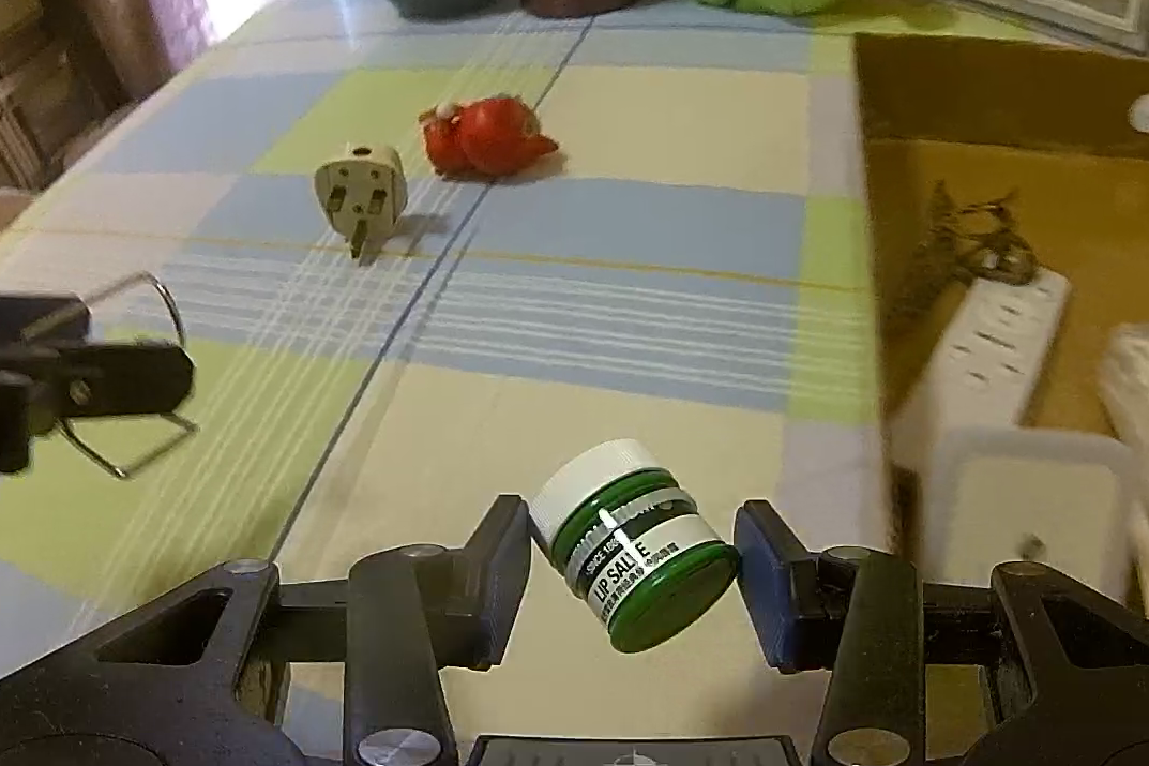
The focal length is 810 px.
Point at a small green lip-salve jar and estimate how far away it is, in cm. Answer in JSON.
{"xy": [635, 565], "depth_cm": 12.3}
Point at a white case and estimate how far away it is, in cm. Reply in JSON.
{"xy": [1026, 511], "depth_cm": 19.2}
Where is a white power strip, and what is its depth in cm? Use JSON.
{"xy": [993, 340], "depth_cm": 28.2}
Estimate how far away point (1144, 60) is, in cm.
35.7
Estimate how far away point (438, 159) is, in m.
0.435
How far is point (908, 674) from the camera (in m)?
0.068
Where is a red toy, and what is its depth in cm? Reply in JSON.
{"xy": [484, 136], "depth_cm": 41.3}
